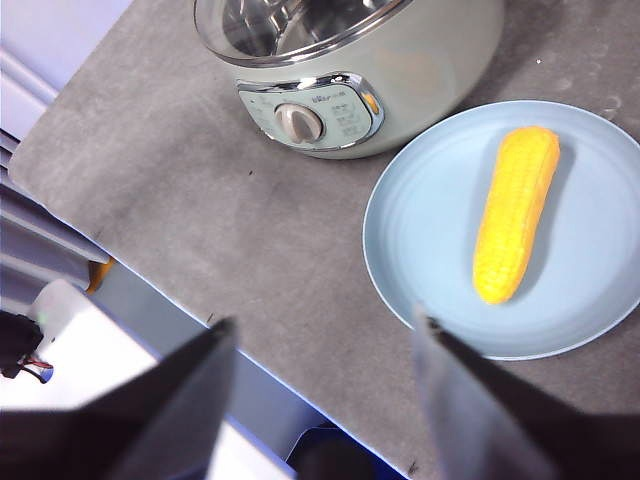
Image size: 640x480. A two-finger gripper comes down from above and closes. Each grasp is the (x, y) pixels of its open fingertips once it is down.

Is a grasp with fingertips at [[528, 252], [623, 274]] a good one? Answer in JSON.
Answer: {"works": false, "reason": "finger_hits_object"}

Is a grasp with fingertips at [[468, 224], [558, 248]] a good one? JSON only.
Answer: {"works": true}

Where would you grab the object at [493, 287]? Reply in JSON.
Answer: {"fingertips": [[474, 216], [557, 229]]}

